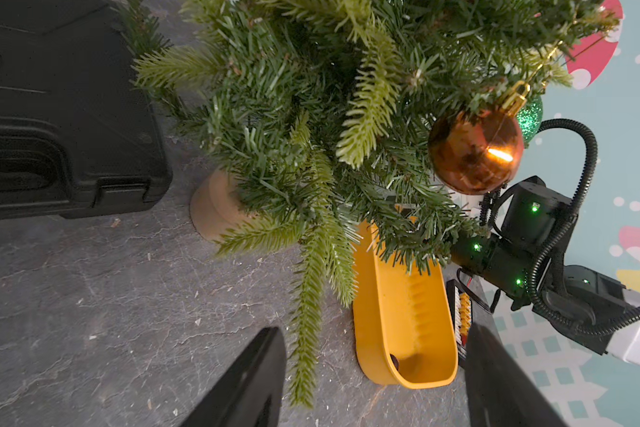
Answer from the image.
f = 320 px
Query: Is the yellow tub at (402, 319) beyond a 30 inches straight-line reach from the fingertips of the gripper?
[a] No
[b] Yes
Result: [a] No
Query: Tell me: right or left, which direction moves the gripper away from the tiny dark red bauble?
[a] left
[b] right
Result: [a] left
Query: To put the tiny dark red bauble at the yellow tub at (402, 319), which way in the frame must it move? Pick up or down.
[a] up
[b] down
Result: [b] down
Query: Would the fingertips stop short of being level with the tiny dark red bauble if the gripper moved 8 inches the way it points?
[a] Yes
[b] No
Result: [b] No
